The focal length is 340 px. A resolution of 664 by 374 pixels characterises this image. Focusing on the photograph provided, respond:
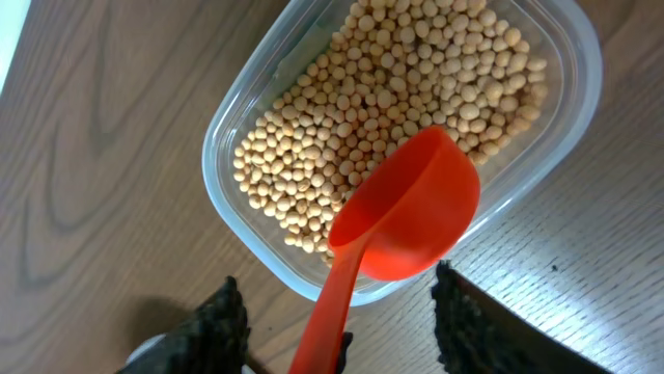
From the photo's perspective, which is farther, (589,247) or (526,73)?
(589,247)

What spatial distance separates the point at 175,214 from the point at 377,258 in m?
0.21

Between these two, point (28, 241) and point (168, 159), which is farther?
point (28, 241)

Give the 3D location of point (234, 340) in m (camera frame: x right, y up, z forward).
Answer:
(-0.026, -0.042, 0.092)

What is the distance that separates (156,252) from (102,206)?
0.06 meters

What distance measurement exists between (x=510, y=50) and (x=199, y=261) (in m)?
0.25

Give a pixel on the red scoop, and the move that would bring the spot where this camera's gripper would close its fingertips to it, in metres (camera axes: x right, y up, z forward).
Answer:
[411, 208], offset (0.026, 0.028, 0.011)

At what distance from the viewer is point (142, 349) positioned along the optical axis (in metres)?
0.28

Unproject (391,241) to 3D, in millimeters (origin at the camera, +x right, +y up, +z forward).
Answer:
(20, -18, 107)

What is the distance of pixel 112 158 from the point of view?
27.4cm

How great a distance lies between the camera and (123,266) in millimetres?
299

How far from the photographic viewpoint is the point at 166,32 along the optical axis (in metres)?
0.23

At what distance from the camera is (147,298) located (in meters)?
0.30

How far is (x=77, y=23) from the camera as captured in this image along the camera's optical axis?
0.839 ft

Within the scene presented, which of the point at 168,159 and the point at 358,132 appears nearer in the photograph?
the point at 358,132

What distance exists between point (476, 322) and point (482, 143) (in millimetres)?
106

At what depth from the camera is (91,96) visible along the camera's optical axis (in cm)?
26.7

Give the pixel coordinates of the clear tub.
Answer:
(224, 156)

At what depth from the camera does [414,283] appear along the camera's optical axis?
0.735 ft
